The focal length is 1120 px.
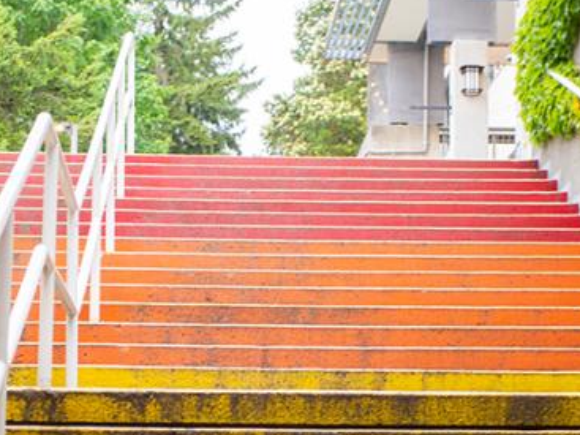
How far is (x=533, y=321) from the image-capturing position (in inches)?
238

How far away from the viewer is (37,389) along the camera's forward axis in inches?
141

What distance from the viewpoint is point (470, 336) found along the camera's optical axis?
5765 mm

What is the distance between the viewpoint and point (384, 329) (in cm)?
576

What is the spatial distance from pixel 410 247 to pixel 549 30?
260cm

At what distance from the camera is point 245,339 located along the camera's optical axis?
18.5 feet

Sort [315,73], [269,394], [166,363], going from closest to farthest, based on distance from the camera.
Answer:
[269,394]
[166,363]
[315,73]

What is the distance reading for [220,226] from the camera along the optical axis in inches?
293

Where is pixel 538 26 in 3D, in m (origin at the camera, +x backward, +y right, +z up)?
(-9.07, 1.97, 1.52)

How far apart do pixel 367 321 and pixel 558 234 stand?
217 cm

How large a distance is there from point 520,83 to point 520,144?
1661 millimetres

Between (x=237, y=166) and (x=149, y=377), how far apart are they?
456cm

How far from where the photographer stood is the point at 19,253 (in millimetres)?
6629

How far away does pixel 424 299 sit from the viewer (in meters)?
6.32

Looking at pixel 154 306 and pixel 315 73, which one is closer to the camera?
pixel 154 306

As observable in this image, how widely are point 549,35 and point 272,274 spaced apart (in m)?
3.52

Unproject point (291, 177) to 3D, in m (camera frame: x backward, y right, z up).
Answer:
(-8.79, 0.01, 0.31)

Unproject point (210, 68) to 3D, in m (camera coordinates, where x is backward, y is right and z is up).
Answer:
(-43.00, -3.02, 5.67)

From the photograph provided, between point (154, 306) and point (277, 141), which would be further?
point (277, 141)

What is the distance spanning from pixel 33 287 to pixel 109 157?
3216 millimetres

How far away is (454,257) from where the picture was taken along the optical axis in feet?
22.7

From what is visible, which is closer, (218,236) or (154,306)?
(154,306)

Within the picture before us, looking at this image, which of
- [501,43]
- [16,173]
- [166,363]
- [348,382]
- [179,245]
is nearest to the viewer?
[16,173]
